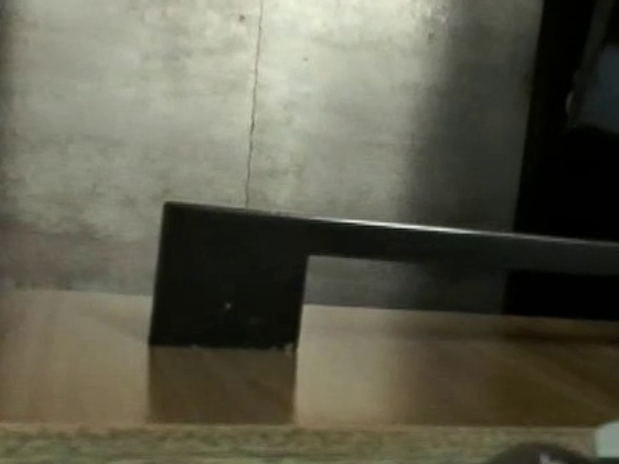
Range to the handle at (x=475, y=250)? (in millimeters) 259mm
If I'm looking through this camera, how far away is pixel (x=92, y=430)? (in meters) 0.172m
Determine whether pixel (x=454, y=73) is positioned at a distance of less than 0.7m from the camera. No
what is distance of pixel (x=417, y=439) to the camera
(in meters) 0.181m
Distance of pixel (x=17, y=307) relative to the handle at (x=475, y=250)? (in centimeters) 12.4cm
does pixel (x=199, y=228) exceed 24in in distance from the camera No
